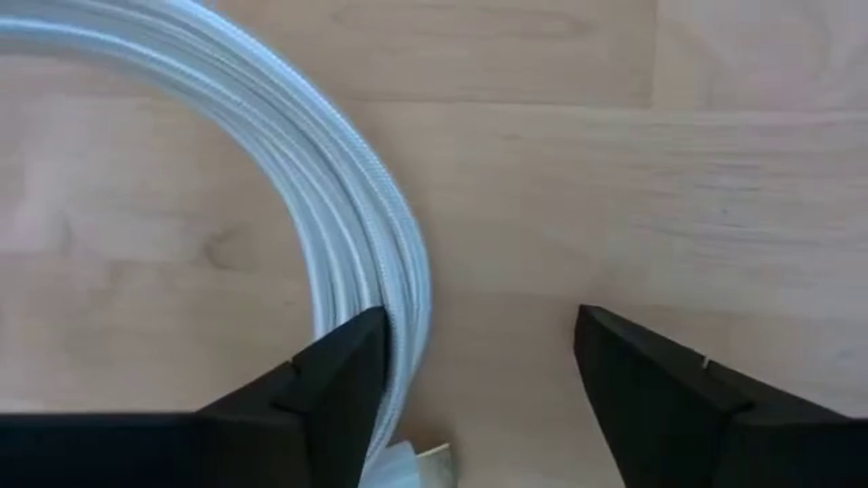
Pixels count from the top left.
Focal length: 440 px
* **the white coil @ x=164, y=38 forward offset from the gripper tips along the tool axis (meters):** 0.025
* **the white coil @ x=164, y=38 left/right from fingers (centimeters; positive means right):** -7.9
